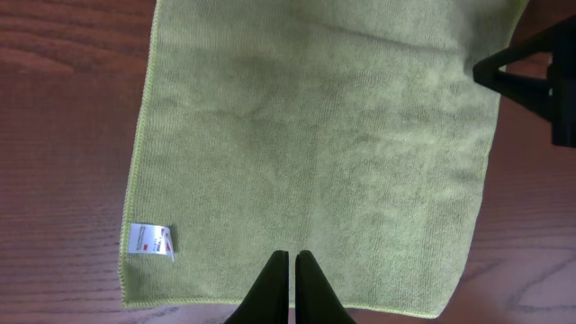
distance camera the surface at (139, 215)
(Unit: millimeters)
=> 219
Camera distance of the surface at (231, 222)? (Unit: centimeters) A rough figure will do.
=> 23
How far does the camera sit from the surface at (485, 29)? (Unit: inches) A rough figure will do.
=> 11
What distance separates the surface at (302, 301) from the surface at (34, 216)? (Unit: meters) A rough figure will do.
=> 0.23
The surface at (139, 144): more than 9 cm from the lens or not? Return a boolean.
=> True
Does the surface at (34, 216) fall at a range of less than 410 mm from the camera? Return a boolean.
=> True
